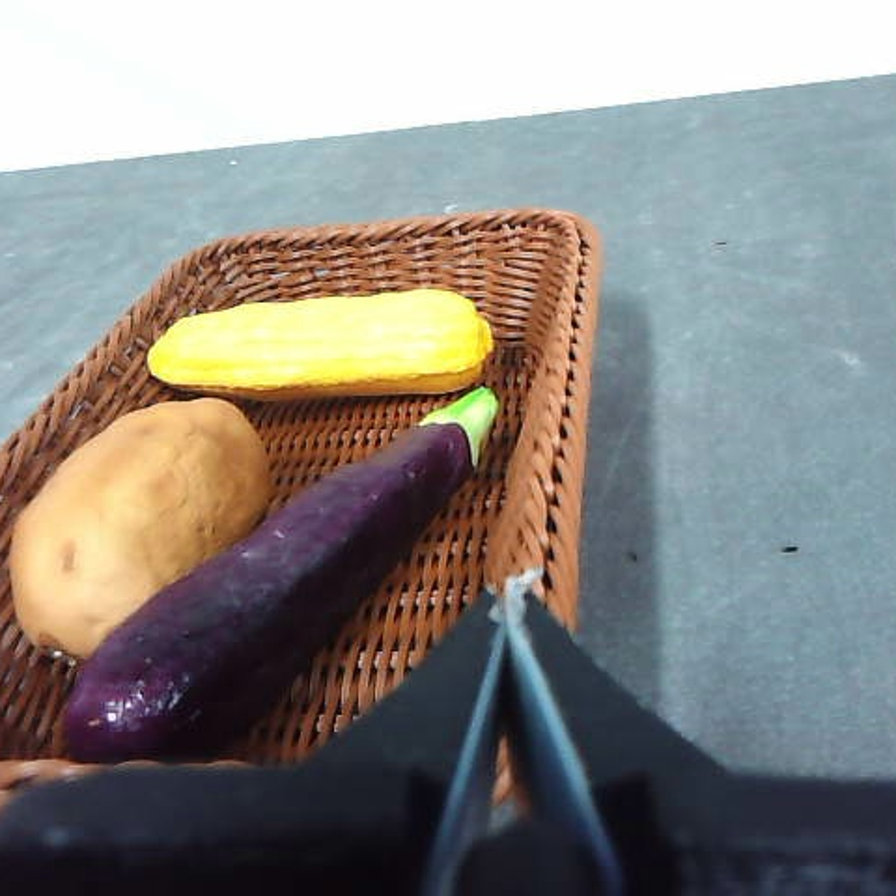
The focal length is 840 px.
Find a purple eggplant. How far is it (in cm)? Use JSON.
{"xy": [213, 648], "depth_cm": 21.1}
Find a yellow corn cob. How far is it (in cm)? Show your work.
Pixel: (420, 340)
Opposite edges: (149, 352), (491, 339)
Apparent span = sqrt((491 - 149)^2 + (352 - 339)^2) = 342 px
Real span: about 13.2 cm
Distance from the camera = focal length * real span / apparent span = 840 * 13.2 / 342 = 32.4 cm
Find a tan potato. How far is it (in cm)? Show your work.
Pixel: (168, 486)
Opposite edges: (16, 602), (250, 423)
Apparent span = sqrt((250 - 16)^2 + (602 - 423)^2) = 295 px
Real span: about 8.4 cm
Distance from the camera = focal length * real span / apparent span = 840 * 8.4 / 295 = 23.9 cm
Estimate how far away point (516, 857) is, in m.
0.076
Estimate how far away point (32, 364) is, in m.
0.453
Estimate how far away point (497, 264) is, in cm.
37.7
